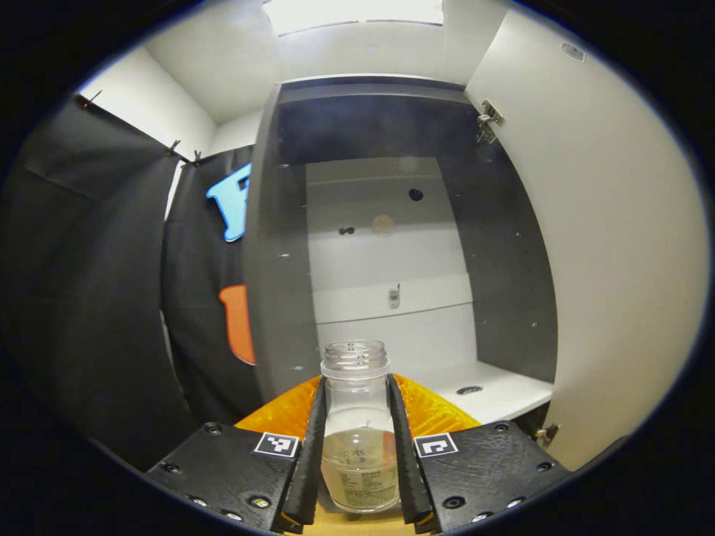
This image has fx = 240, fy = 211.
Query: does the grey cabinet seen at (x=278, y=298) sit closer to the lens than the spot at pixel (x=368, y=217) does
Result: Yes
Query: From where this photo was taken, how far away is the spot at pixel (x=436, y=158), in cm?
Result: ~54.4 cm
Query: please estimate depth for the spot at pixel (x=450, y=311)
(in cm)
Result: ~48.6 cm
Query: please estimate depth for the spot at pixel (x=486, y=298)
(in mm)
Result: ~426 mm
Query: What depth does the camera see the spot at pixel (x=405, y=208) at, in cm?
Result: ~52.3 cm
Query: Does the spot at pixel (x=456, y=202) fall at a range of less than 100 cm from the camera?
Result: Yes
